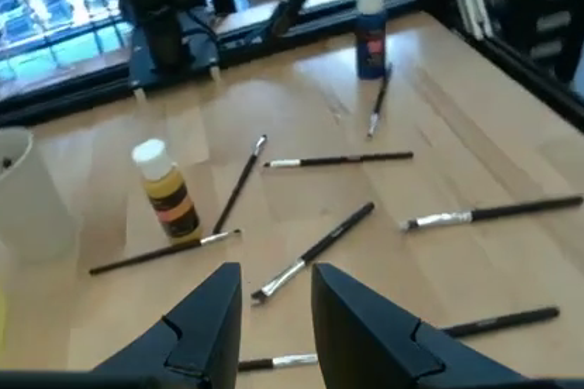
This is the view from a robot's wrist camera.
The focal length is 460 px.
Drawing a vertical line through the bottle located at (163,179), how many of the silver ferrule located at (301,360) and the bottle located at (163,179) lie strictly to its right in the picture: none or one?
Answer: One
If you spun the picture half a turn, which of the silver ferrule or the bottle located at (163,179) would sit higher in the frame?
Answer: The silver ferrule
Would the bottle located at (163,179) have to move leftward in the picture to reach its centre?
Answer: No
